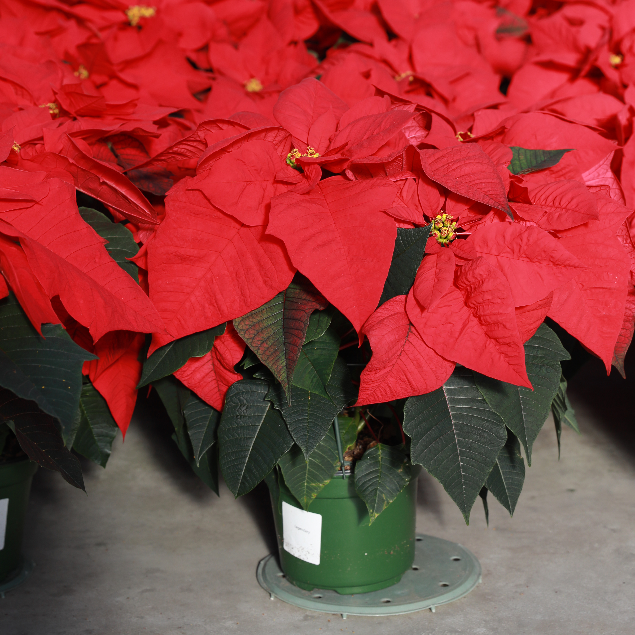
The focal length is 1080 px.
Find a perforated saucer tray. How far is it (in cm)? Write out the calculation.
Location: (405, 596)
Edges: (272, 596), (479, 573)
Span in pixels = √((479 - 272)² + (596 - 573)²) = 208 px
True span ≈ 24.3 cm
Distance = focal length × true span / span in pixels = 1080 × 24.3 / 208 = 126.2 cm
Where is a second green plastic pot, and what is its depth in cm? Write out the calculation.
Location: (352, 539)
Edges: (278, 547), (414, 532)
Span in pixels = √((414 - 278)² + (547 - 532)²) = 137 px
True span ≈ 15.5 cm
Distance = focal length × true span / span in pixels = 1080 × 15.5 / 137 = 122.2 cm
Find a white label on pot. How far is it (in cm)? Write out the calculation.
Location: (301, 533)
Edges: (283, 501), (314, 564)
Span in pixels = √((314 - 283)² + (564 - 501)²) = 70 px
True span ≈ 7.9 cm
Distance = focal length × true span / span in pixels = 1080 × 7.9 / 70 = 121.9 cm
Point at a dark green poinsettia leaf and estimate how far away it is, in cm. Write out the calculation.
Location: (455, 436)
Edges: (447, 379), (468, 522)
Span in pixels = √((468 - 447)² + (522 - 379)²) = 145 px
True span ≈ 14.3 cm
Distance = focal length × true span / span in pixels = 1080 × 14.3 / 145 = 106.5 cm
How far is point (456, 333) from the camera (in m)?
0.987
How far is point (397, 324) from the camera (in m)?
0.991
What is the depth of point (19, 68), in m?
1.193
